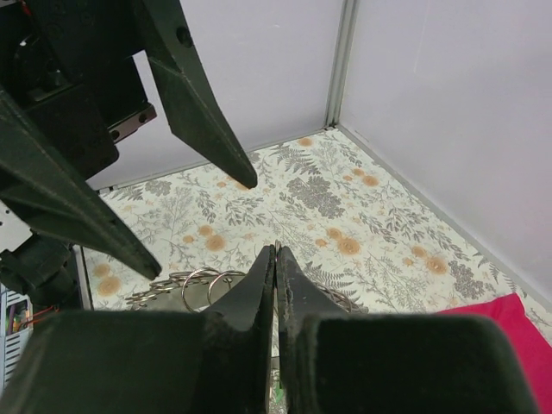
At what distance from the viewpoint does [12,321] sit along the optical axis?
1.769ft

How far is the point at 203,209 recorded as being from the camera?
0.731 m

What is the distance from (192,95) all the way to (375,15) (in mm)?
766

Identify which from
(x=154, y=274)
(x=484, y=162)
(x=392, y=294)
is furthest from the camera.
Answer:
(x=484, y=162)

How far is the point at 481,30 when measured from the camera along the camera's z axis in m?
0.574

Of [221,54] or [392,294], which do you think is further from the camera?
[221,54]

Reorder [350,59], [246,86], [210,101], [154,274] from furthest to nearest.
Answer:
[350,59], [246,86], [210,101], [154,274]

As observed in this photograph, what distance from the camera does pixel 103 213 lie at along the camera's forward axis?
0.446 ft

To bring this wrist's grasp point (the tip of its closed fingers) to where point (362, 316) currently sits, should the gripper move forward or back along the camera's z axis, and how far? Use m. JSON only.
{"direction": "back", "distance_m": 0.115}

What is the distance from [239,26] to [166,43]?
0.663 meters

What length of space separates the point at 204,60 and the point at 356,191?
1.482 ft

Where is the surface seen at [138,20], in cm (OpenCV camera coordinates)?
(-6.5, -8.8, 15.4)

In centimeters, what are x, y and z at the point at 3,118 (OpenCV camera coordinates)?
(-10.0, -3.3, 12.1)

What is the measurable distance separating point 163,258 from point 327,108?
2.137 feet

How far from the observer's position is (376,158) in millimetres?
891

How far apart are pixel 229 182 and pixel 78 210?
66.9 centimetres

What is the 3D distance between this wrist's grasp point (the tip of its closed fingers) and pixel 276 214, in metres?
0.581

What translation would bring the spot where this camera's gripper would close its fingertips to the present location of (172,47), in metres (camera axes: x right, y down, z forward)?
(-0.048, -0.094, 0.005)

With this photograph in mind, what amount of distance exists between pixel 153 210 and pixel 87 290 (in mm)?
207

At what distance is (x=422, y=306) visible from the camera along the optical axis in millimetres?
589

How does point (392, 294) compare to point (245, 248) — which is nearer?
point (392, 294)

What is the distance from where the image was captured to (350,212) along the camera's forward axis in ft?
2.443

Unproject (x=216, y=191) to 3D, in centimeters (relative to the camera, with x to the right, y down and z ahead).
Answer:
(-14.2, -4.5, 77.3)

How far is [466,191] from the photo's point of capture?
705mm

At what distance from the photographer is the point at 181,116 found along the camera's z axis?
0.594 ft

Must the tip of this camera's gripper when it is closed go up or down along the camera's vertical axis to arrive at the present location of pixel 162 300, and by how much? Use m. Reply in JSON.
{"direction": "down", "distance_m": 0.135}
